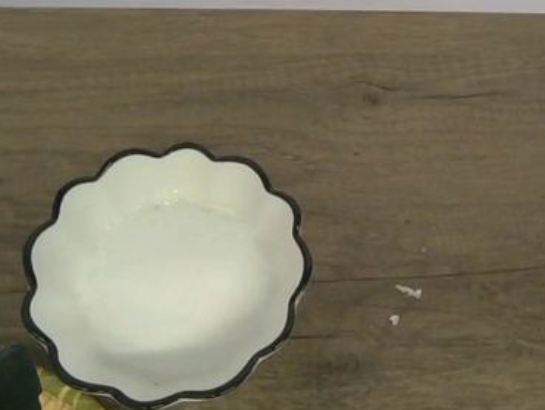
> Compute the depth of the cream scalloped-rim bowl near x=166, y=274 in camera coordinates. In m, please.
0.325 m
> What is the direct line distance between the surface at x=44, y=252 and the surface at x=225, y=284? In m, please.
0.095 m
